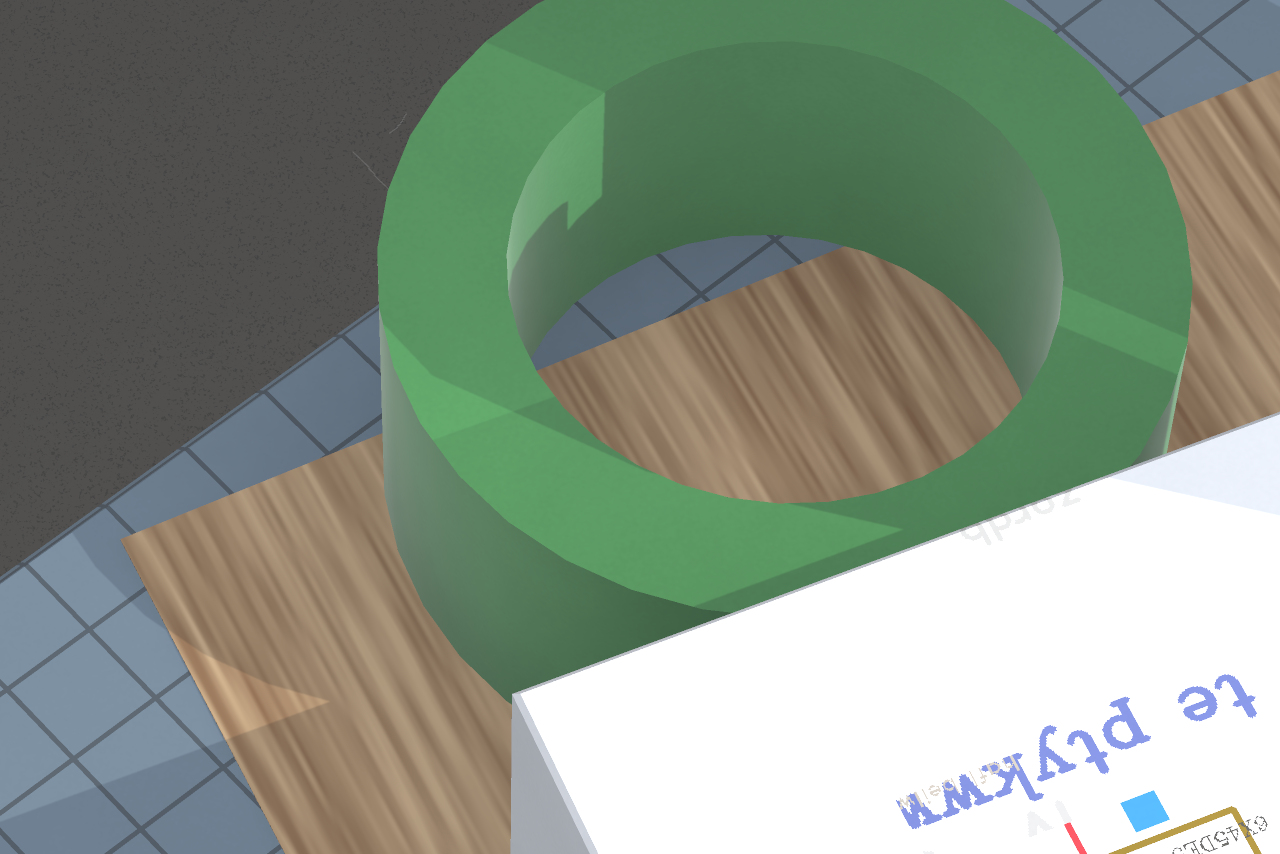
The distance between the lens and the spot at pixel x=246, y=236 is 192 cm.
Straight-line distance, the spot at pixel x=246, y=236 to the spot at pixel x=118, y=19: 10 cm.
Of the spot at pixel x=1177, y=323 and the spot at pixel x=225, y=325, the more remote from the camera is the spot at pixel x=225, y=325.
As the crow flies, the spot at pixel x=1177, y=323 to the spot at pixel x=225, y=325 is 114 cm.
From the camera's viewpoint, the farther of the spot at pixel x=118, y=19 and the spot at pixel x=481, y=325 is the spot at pixel x=118, y=19.
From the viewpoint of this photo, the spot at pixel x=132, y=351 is 189 cm away.
